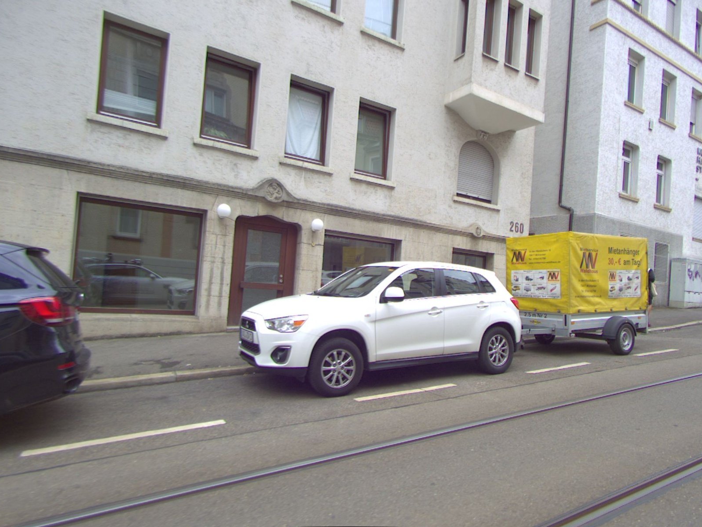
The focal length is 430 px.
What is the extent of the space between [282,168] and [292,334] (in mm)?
4843

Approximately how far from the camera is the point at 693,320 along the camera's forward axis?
525 inches

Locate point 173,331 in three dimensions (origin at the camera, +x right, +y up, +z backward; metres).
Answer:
(-3.21, -1.18, -7.79)

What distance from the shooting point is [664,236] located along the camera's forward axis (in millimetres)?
16901

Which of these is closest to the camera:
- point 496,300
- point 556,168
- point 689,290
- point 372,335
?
point 372,335

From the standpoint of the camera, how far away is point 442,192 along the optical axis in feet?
36.4

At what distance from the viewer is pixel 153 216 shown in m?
11.8

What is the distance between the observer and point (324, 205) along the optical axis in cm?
931

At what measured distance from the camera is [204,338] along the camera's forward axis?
7612mm

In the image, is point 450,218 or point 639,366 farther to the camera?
point 450,218

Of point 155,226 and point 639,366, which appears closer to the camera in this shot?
point 639,366

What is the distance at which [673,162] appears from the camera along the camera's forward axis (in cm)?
1726

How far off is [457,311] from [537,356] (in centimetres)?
239

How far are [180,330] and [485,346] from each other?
209 inches

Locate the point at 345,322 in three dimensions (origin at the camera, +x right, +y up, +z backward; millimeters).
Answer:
(-60, -666, -5084)

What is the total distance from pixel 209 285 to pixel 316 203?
8.92 feet

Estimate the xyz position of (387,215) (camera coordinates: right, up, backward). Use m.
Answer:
(0.84, 1.07, -10.14)

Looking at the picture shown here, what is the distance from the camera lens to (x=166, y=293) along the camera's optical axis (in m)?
12.0

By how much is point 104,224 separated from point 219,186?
4984 mm

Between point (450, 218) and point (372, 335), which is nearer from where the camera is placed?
point (372, 335)

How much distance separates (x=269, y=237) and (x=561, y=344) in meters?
7.03

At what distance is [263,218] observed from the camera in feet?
29.4

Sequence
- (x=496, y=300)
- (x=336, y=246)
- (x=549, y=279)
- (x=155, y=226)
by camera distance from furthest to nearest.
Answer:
(x=336, y=246), (x=155, y=226), (x=549, y=279), (x=496, y=300)
